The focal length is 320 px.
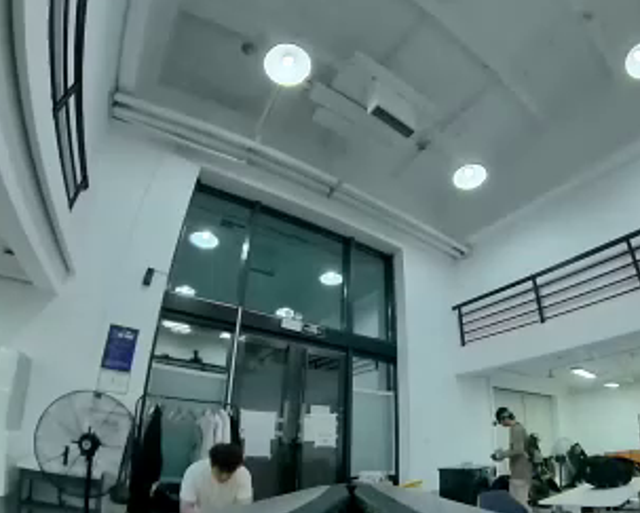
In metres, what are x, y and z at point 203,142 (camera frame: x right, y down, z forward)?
(-1.588, -1.605, 4.367)

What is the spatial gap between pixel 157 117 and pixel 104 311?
8.548 feet

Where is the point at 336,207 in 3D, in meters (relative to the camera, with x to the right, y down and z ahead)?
(0.283, -0.838, 5.554)

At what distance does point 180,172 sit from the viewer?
4.349 meters

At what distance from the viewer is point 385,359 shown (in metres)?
5.097

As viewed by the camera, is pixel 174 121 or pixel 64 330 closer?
pixel 64 330

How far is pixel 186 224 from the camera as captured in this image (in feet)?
14.561

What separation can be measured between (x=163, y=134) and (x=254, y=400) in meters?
3.729

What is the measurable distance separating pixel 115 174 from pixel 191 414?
10.235 feet

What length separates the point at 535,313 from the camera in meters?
4.593

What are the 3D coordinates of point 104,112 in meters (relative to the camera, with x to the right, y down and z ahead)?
(-2.698, -1.920, 3.676)

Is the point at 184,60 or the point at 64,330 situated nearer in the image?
the point at 64,330

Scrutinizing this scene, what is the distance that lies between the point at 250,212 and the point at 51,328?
3192 millimetres

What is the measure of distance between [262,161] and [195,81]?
1705 millimetres

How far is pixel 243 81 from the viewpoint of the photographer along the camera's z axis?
4.747 meters

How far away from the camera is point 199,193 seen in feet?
15.667

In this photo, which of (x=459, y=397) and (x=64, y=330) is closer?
(x=64, y=330)

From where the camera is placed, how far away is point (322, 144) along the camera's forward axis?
5620mm

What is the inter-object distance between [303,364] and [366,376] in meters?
1.185

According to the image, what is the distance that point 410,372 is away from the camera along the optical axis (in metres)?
4.818

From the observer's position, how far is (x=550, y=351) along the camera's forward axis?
409.4cm
